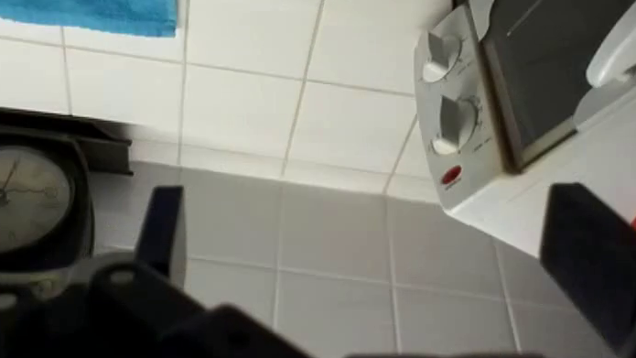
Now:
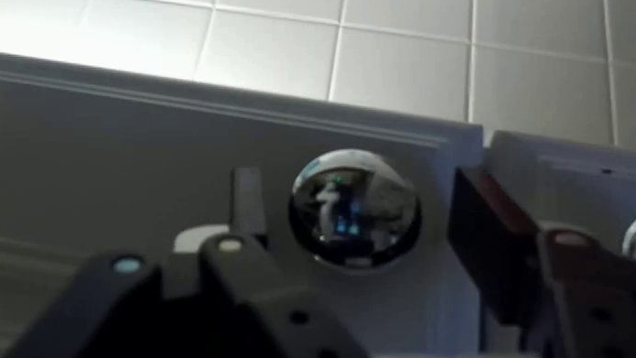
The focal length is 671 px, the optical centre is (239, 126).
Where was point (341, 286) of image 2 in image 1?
out of view
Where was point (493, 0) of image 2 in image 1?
out of view
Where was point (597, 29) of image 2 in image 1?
out of view
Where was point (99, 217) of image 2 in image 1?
out of view
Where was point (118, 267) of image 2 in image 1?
on the gripper
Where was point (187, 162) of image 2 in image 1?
out of view
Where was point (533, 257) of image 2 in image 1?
on the gripper
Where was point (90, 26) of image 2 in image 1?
out of view
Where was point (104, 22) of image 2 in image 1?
out of view
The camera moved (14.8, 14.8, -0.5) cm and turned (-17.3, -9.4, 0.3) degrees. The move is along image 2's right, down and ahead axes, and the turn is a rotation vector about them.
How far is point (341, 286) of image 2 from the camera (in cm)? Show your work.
Match in image 1: out of view, so can't triangulate
Estimated depth ≈ 17.0 cm
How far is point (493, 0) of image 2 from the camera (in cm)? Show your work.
Match in image 1: out of view, so can't triangulate
Estimated depth ≈ 60.0 cm
